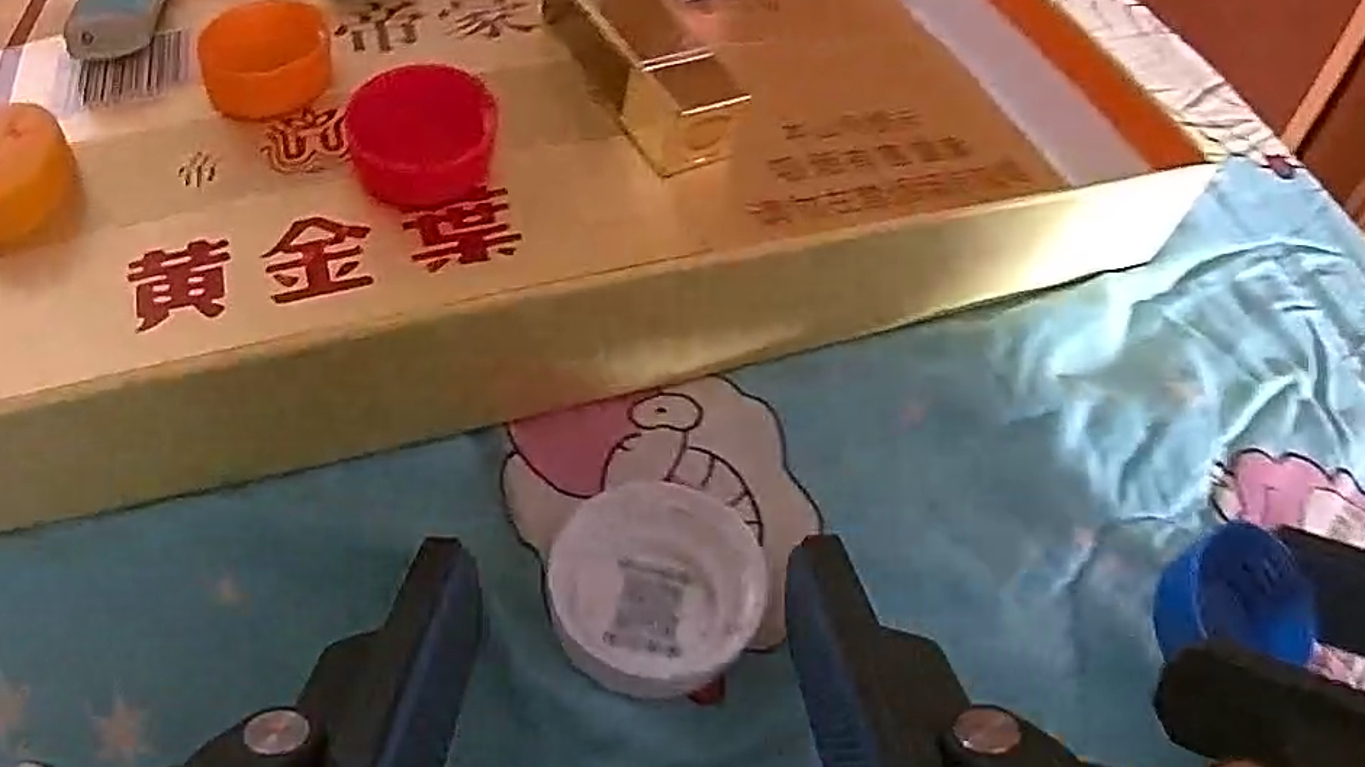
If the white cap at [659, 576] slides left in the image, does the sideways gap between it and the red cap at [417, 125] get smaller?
yes
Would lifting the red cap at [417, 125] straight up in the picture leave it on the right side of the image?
no
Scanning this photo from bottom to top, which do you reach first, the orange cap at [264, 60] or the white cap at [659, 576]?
the white cap
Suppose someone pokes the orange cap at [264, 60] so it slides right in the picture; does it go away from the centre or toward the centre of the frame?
toward the centre
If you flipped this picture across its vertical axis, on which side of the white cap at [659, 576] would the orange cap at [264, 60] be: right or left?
right
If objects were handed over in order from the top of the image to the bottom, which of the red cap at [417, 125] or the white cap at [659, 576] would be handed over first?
the red cap
